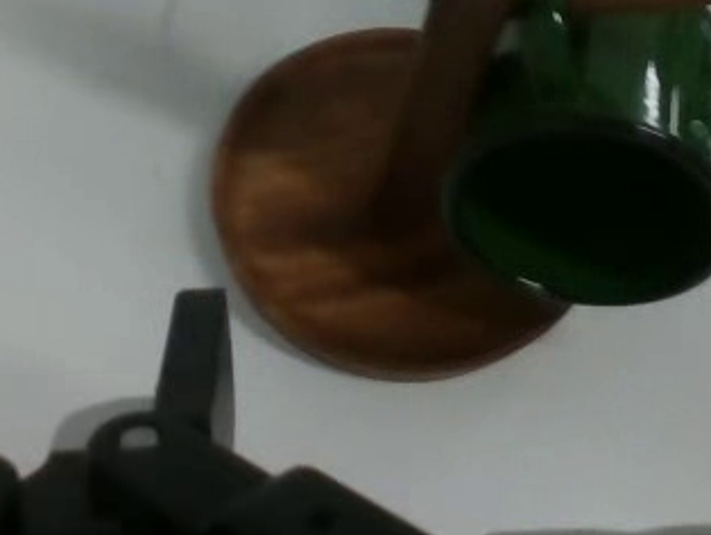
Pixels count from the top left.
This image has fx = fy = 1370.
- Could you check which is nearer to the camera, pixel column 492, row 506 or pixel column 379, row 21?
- Going with pixel column 492, row 506.
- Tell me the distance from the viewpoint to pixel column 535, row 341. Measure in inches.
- I'd say 19.6 in.
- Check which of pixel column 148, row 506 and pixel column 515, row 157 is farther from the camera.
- Pixel column 515, row 157 is further.
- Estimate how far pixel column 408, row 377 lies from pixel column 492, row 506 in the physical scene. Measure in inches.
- About 2.0 in.
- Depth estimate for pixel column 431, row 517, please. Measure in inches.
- About 18.5 in.
